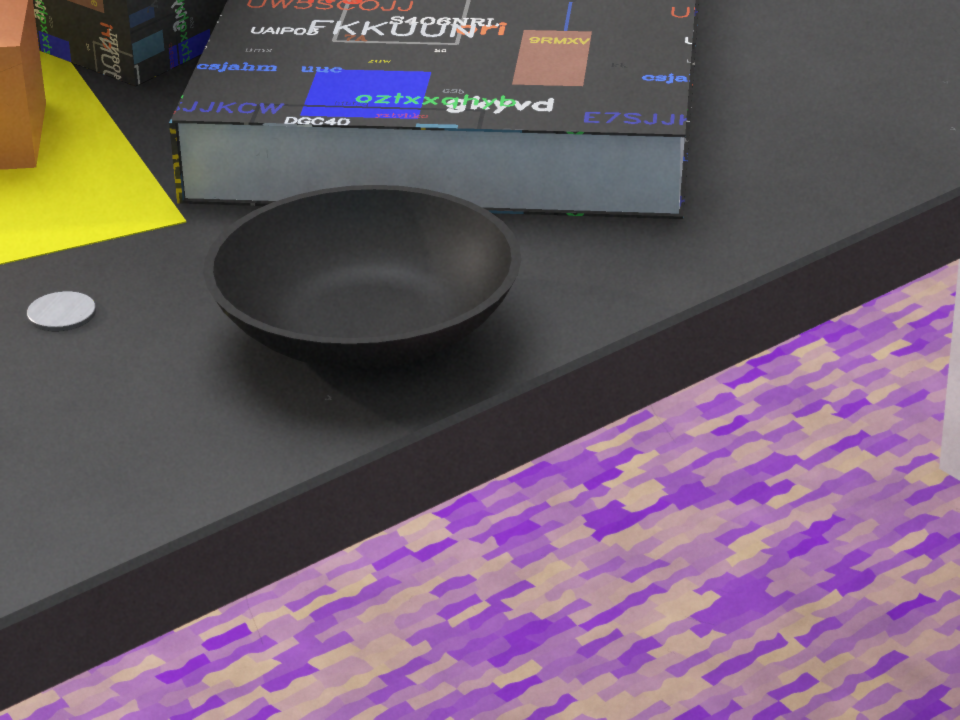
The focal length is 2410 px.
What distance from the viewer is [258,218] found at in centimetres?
75.8

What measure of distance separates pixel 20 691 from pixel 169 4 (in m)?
0.335

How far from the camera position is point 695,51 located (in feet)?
2.986

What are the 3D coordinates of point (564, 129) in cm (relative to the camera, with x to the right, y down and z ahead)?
(2.8, -7.5, 78.8)

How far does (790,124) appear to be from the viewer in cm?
85.7

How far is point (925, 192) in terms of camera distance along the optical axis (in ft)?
2.663

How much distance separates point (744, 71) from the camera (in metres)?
0.894

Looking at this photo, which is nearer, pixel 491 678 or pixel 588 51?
pixel 588 51

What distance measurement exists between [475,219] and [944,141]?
0.616ft

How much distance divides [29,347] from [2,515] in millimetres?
88

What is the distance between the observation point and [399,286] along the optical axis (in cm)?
75.9

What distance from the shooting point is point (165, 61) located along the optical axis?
90.1 cm

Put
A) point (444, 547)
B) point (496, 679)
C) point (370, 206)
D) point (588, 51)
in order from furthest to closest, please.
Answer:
point (444, 547) > point (496, 679) > point (588, 51) > point (370, 206)

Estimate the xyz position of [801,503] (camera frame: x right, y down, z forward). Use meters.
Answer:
(0.246, 0.110, 1.848)

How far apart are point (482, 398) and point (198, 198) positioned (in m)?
0.158

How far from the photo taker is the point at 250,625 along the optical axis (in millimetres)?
1737

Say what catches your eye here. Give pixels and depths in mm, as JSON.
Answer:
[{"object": "bowl", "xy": [362, 274], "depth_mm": 765}]

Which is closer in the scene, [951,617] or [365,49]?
[365,49]
